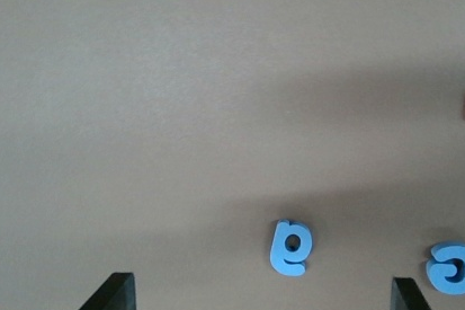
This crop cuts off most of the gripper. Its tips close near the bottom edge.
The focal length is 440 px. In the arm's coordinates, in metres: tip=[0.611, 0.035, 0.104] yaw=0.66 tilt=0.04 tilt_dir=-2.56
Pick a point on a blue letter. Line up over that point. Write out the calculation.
Blue letter: at (288, 258)
Going straight down, the gripper lands at: (280, 221)
Gap right in the picture: about 0.004 m
Gap up in the picture: about -0.024 m
Picture right, in the arm's axes = (cos(yaw), sin(yaw)) = (cos(0.66), sin(0.66)) = (0.790, 0.613)
Picture up, in the arm's axes = (-sin(yaw), cos(yaw)) = (-0.613, 0.790)
Move = gap right * picture right + gap up * picture up = 0.004 * (0.790, 0.613) + (-0.024) * (-0.613, 0.790) = (0.018, -0.017) m
New position = tip + move = (0.611, 0.035) + (0.018, -0.017) = (0.629, 0.018) m
Distance to move = sqrt(0.018^2 + (-0.017)^2) = 0.025 m
Lined up before the move (within 0.02 m)? 0.025 >= 0.02, so no
